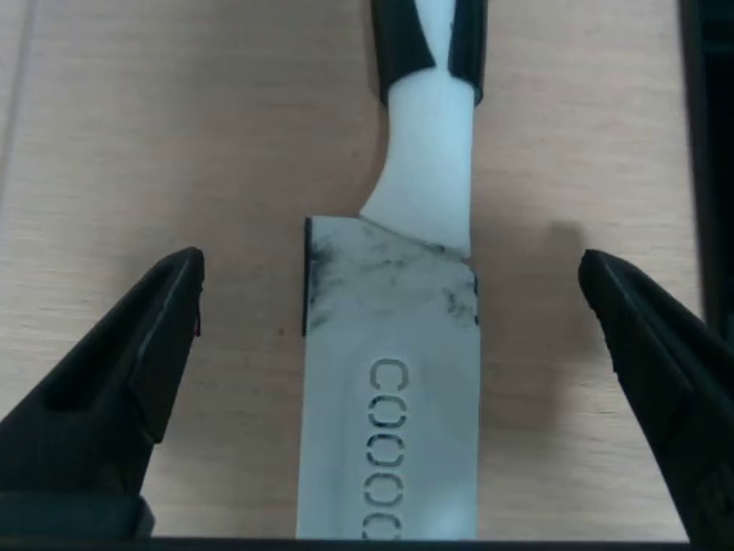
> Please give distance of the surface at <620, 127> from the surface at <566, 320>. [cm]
5.8
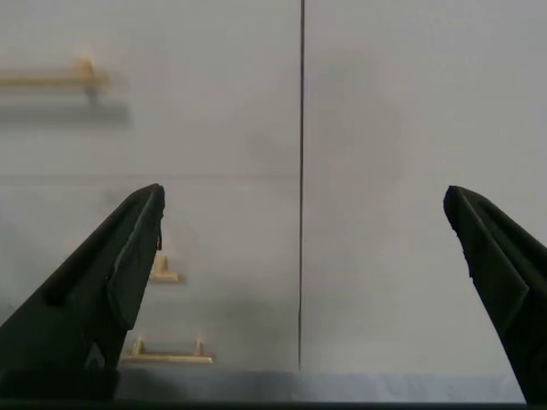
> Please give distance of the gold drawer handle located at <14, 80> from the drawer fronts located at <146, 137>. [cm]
10.7
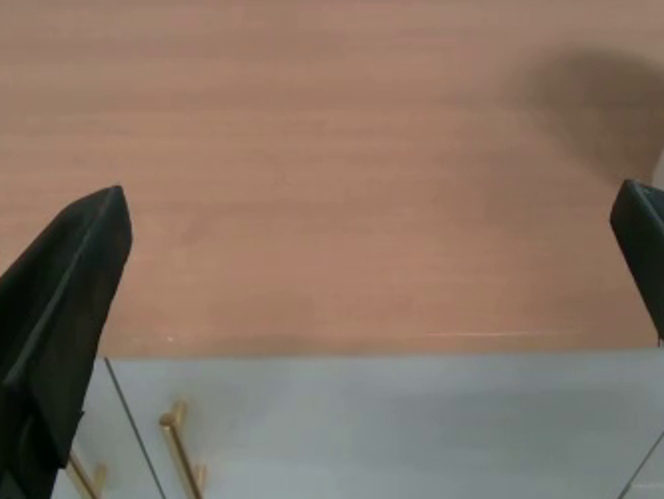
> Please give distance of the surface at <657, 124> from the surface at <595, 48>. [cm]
13.9
